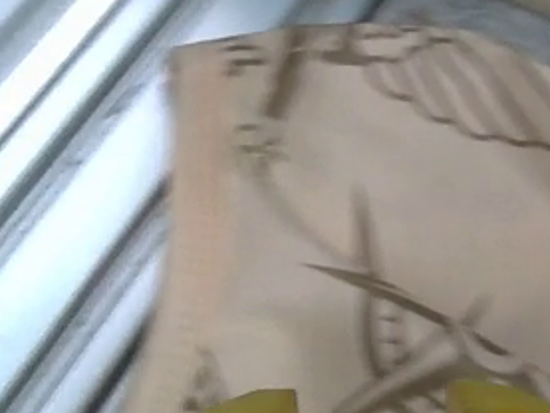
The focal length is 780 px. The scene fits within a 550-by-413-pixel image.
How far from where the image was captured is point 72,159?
0.215m

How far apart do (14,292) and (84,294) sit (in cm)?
1.7

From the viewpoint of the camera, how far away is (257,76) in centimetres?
22.1

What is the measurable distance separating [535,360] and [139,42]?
0.464 ft

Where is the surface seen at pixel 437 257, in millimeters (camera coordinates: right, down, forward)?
(47, 14, 220)

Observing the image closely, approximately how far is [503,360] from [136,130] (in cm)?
11.9

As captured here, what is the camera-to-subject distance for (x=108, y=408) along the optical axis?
0.208 metres

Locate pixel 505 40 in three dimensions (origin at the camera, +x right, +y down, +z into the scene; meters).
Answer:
(0.078, -0.056, 0.252)

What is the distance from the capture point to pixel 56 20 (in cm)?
22.0

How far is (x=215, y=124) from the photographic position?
0.215 meters

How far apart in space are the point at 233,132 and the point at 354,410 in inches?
3.19

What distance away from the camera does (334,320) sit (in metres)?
0.212

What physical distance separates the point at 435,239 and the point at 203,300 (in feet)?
0.220

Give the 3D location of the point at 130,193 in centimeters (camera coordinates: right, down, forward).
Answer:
(-3.8, -0.4, 21.6)

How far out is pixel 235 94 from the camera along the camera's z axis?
0.218 meters

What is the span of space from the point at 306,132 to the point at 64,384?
0.092 meters

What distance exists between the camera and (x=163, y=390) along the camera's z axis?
0.645 feet

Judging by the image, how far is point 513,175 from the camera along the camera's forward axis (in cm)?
22.2
